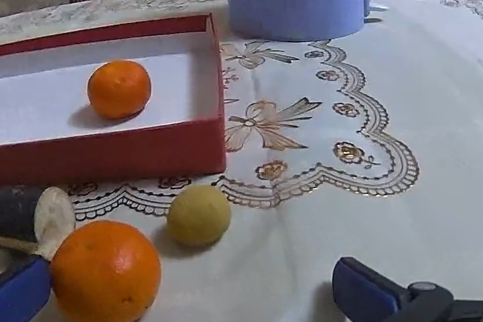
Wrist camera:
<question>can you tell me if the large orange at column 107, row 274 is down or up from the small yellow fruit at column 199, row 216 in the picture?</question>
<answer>down</answer>
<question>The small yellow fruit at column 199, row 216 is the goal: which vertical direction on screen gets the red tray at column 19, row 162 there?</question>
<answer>down</answer>
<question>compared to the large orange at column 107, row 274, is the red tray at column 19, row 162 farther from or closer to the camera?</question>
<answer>farther</answer>
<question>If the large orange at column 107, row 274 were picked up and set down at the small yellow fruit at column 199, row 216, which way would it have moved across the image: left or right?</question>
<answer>right</answer>
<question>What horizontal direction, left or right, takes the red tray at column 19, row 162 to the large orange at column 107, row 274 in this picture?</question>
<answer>right</answer>
